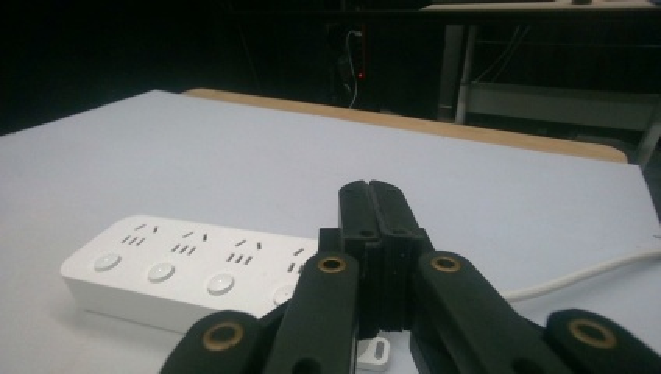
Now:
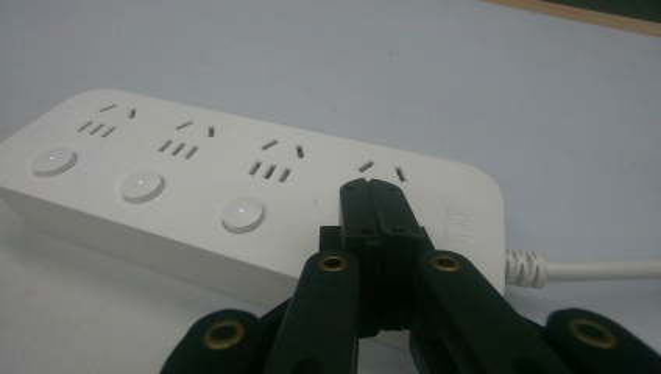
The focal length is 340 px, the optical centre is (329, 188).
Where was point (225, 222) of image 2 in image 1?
[209, 288]
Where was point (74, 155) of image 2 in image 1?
[119, 256]
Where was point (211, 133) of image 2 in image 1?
[204, 238]
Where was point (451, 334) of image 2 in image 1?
on the gripper
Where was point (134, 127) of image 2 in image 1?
[157, 237]
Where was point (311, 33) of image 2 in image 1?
[281, 164]
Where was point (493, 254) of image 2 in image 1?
hidden
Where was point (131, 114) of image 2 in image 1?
[155, 230]
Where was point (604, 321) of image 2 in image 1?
on the gripper
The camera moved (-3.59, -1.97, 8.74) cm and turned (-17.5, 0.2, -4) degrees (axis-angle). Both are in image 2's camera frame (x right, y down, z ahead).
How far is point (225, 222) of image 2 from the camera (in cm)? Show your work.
Match in image 1: (209, 288)
Lens distortion: small
Corrected for the turn = (209, 288) rotated by (17.5, -0.2, 4) degrees = (209, 173)
Parallax in y = 173 − 222 = -49 px
Pixels from centre = 173 − 188 = -15 px
Depth = (focal length × move down − pixels from centre × move ahead) ÷ parallax = (340 × (-1.97) − (-15) × 8.74) ÷ (-49) = (-669.8 − (-131.1)) ÷ (-49) = -538.7 ÷ (-49) = 11.0 cm
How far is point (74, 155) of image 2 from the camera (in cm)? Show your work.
Match in image 1: (119, 256)
Lens distortion: small
Corrected for the turn = (119, 256) rotated by (17.5, -0.2, 4) degrees = (118, 136)
Parallax in x = 118 − 74 = 44 px
Pixels from centre = 118 − 329 = -211 px
Depth = (focal length × move right − pixels from centre × move ahead) ÷ parallax = (340 × (-3.59) − (-211) × 8.74) ÷ 44 = (-1220.6 − (-1844.14)) ÷ 44 = 623.54 ÷ 44 = 14.2 cm
